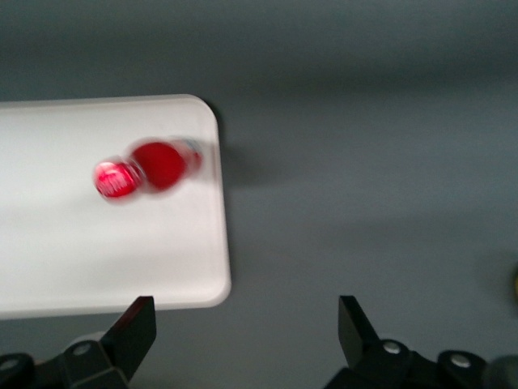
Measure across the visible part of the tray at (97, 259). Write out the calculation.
Real size ≈ 27.5 cm
Opposite edges: (107, 99), (116, 311)
Size in the image = √((116 - 107)² + (311 - 99)²) = 212 px
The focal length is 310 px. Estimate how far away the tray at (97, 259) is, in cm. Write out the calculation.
Depth = focal length · real size / size in the image = 310 · 27.5 / 212 = 40.2 cm
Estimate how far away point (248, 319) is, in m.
0.431
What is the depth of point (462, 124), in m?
0.389
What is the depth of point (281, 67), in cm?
36.7
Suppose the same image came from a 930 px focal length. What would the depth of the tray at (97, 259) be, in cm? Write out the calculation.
Depth = focal length · real size / size in the image = 930 · 27.5 / 212 = 120.6 cm
